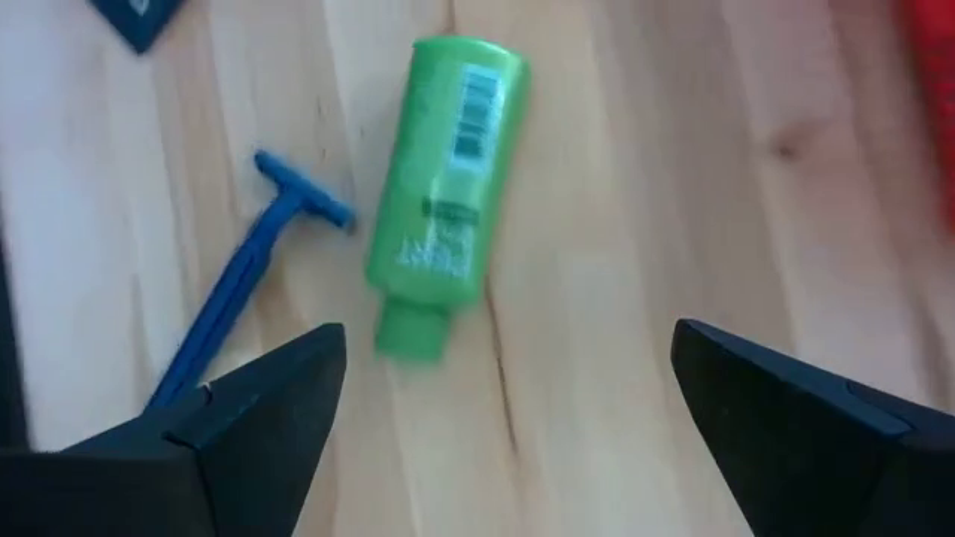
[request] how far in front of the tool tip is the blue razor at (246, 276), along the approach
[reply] 5.4 cm
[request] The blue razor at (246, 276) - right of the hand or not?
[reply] no
